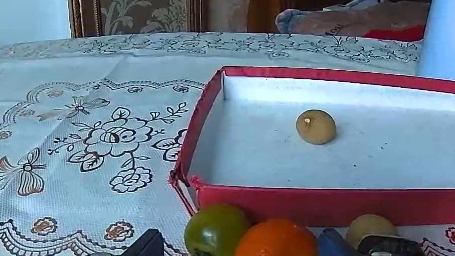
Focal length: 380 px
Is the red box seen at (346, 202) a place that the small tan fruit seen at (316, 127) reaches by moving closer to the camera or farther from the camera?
closer

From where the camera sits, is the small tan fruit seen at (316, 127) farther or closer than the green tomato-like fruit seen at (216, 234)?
farther

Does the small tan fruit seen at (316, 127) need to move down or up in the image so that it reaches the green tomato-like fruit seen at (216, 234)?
down

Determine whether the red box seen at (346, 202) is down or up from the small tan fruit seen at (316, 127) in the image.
down

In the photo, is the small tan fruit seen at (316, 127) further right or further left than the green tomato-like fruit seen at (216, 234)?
right

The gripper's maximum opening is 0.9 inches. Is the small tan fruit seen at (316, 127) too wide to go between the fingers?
yes

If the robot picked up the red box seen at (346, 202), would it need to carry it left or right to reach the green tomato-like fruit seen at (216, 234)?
left

